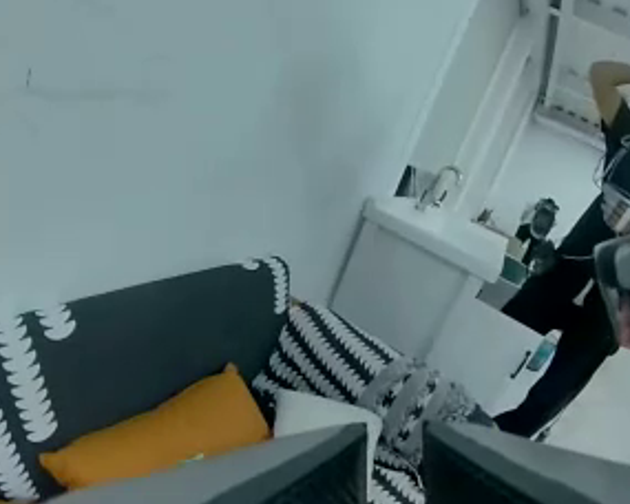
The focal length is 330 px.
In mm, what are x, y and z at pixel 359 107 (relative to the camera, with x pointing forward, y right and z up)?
(866, 108, 395)

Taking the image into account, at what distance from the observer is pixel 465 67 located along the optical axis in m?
1.81

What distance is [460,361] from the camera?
1.07m

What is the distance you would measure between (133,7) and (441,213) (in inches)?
52.87

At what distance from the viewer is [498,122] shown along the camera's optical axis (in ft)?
8.28

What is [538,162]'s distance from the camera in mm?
4179

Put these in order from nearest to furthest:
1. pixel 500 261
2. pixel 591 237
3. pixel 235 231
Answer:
1. pixel 235 231
2. pixel 591 237
3. pixel 500 261

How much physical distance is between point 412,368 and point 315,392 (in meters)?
0.25

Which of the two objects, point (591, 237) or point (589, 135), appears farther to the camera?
point (589, 135)

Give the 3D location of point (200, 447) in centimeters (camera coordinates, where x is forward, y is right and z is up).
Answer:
(51.7, -20.5, -32.2)

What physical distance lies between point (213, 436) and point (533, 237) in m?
4.77

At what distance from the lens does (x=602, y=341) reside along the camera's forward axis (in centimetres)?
81.4

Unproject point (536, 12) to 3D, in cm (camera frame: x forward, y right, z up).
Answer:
(211.7, 177.8, 214.6)

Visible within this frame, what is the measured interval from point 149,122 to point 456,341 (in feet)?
3.50

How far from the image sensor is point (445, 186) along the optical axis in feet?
4.79

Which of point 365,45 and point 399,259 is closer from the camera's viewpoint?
point 365,45

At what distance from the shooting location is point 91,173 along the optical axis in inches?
17.10

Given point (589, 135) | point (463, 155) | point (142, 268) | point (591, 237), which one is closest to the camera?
point (142, 268)

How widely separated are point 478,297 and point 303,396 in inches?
28.39

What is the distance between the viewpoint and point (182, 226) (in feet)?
1.98

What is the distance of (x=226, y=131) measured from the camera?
587 mm

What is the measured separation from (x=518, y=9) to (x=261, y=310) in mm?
3107
